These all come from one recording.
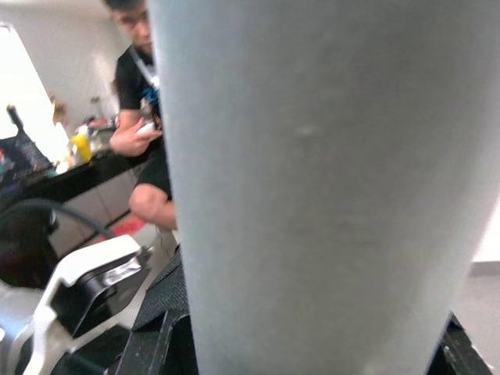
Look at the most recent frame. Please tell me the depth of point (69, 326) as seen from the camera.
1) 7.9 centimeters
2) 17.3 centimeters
2)

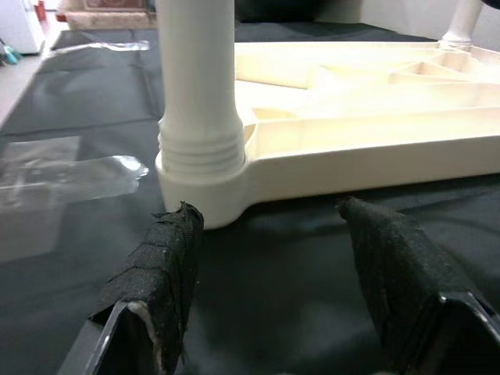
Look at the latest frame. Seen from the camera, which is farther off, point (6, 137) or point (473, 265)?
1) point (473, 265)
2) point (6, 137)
2)

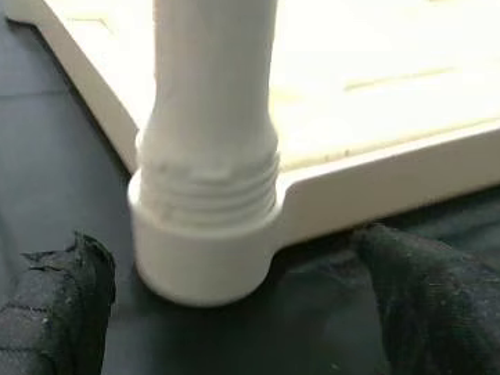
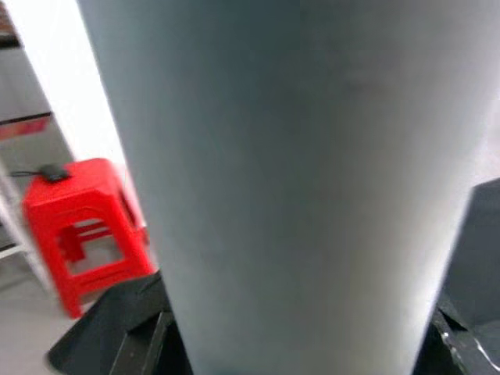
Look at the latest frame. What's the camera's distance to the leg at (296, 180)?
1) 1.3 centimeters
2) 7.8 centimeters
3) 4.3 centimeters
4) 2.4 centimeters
3)

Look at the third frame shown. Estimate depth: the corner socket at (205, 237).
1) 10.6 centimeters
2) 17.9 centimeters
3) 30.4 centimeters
2)

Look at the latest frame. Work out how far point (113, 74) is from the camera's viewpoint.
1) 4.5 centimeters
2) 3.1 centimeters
1)

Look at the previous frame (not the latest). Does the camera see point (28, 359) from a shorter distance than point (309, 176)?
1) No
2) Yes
2)

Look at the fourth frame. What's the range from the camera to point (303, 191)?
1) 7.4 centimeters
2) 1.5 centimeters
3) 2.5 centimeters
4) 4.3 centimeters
4)

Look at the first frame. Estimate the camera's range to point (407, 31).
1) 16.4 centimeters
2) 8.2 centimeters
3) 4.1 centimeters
3)

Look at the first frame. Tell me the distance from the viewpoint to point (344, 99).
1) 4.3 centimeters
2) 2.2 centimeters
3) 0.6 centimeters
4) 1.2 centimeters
1)

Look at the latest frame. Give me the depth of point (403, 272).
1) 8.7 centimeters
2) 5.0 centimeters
2)

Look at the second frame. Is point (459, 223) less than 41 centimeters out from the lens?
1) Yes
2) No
1)

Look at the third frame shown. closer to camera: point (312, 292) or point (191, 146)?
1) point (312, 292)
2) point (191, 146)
2)

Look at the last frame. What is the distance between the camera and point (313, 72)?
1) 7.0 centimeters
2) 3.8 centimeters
2)

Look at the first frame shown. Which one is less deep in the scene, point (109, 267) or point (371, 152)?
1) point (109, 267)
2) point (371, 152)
2)

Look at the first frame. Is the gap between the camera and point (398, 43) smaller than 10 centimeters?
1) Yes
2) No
1)

